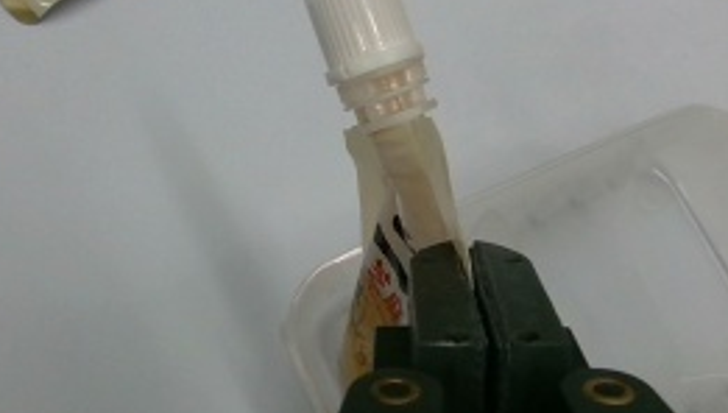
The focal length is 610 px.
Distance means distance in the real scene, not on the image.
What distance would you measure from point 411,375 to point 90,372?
221mm

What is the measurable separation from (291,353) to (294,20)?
170 millimetres

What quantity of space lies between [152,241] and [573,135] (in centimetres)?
21.6

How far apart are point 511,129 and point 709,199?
10.7 cm

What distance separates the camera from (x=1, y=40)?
0.988ft

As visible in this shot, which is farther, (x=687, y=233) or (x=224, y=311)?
(x=687, y=233)

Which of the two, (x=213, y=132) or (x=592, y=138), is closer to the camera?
(x=213, y=132)

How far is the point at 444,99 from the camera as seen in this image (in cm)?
31.6

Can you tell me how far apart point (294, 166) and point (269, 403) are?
11.0 centimetres

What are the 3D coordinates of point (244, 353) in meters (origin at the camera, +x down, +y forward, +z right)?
(0.064, 0.262, -0.051)

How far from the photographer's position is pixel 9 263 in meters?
0.266

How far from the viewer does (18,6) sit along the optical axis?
0.305 metres

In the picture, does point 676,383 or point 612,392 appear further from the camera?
point 676,383

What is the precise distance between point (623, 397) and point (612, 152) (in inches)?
10.79

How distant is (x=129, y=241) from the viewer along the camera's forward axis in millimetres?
274

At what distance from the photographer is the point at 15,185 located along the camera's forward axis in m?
0.278

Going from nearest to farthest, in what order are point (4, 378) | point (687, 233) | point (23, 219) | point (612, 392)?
point (612, 392) < point (4, 378) < point (23, 219) < point (687, 233)

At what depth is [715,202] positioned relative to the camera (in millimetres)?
293

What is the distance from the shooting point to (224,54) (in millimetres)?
311

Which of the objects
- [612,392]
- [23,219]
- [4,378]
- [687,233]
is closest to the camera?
[612,392]

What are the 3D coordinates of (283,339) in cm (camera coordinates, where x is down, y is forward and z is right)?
(5.8, 26.4, -3.5)

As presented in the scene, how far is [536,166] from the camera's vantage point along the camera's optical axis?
0.308 metres

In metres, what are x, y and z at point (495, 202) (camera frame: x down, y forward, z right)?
(-0.002, 0.299, 0.066)
